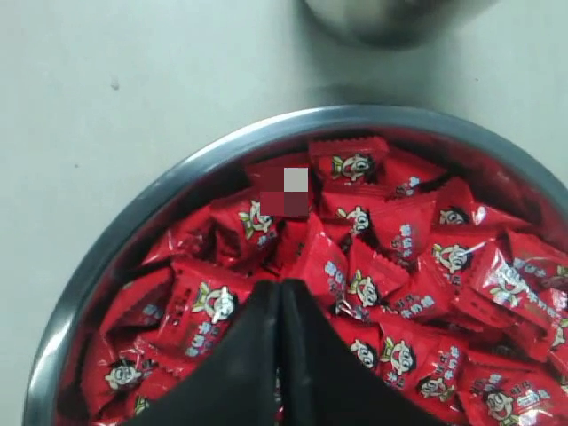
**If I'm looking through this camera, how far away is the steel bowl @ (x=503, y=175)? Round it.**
It's about 17 cm away.

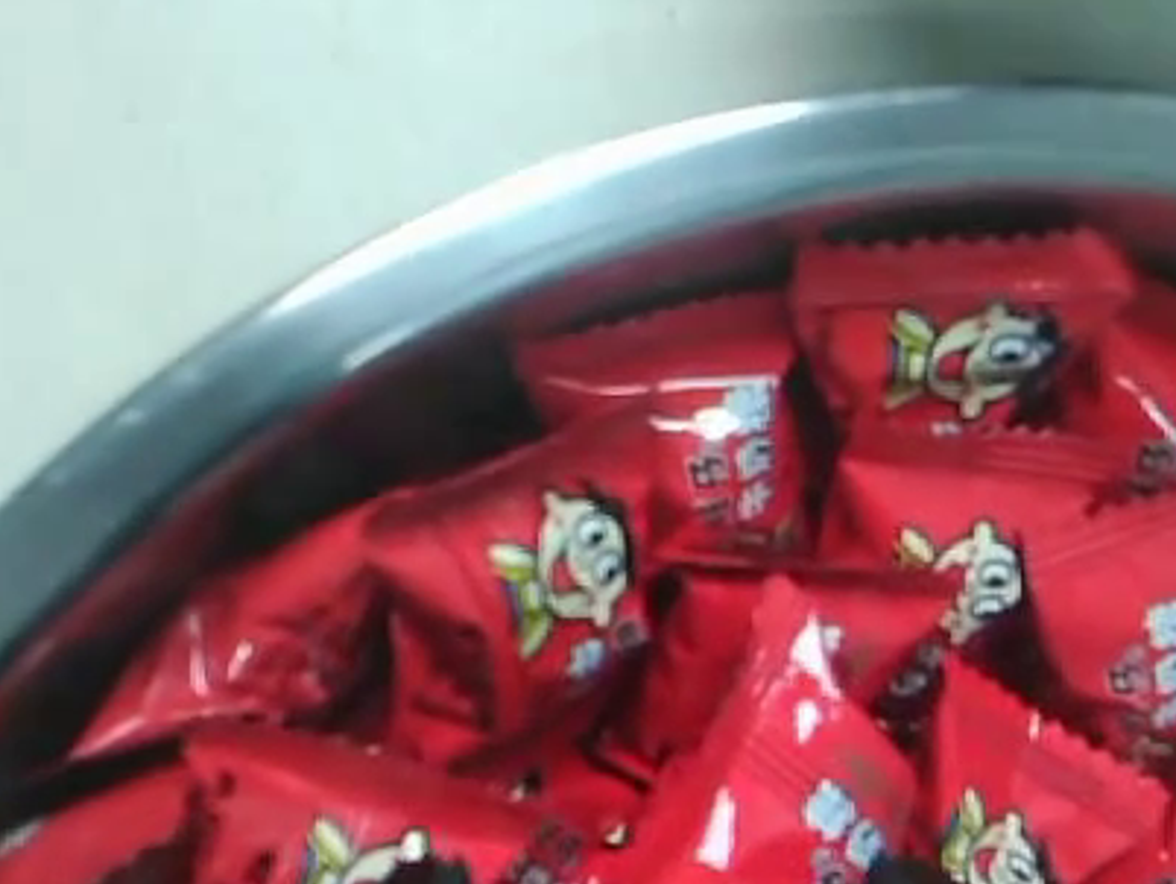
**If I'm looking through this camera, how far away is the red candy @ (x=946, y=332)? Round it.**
It's about 13 cm away.

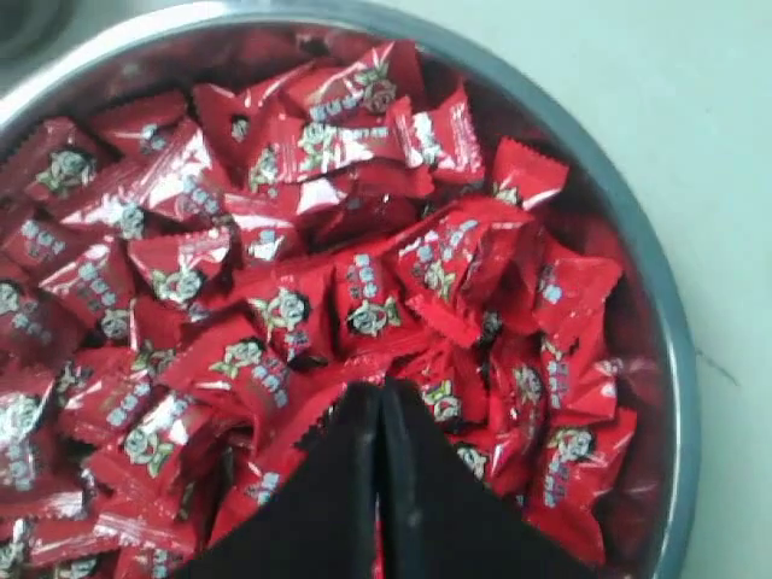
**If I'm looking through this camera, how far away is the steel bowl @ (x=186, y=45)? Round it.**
It's about 18 cm away.

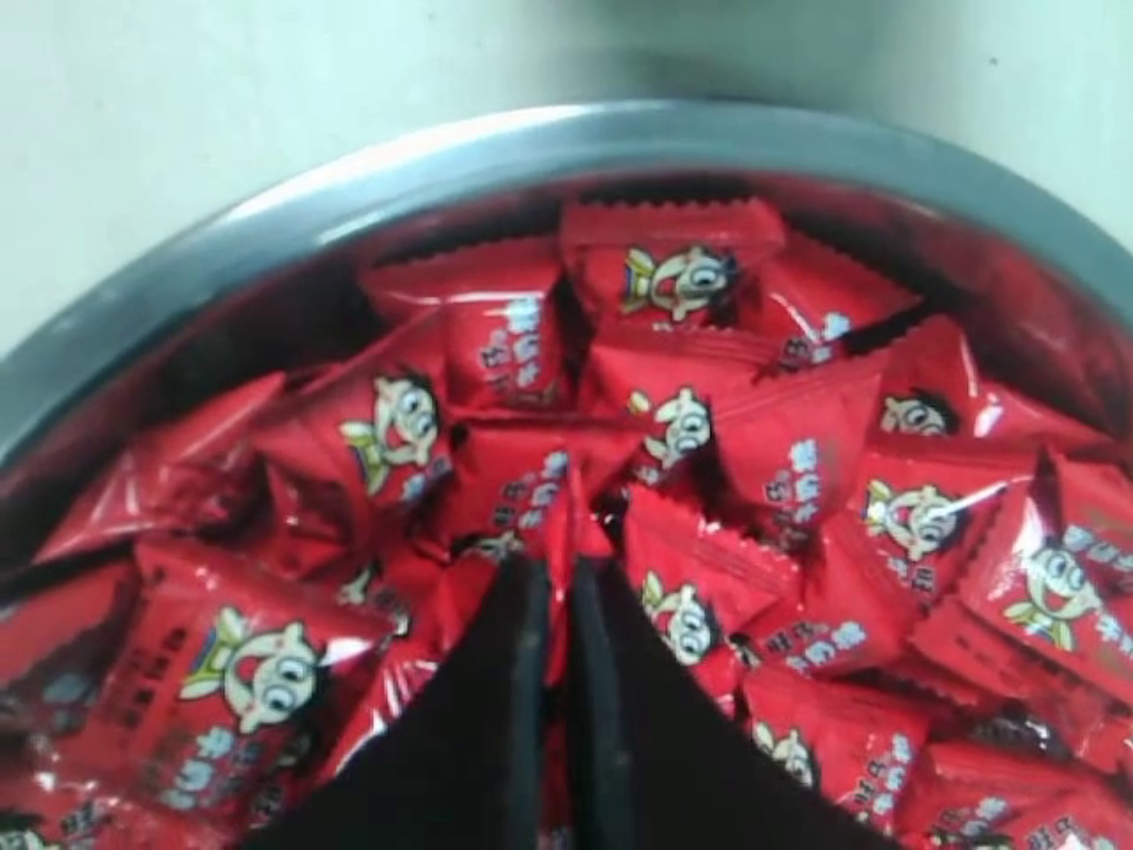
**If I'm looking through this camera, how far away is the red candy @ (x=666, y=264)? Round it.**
It's about 12 cm away.

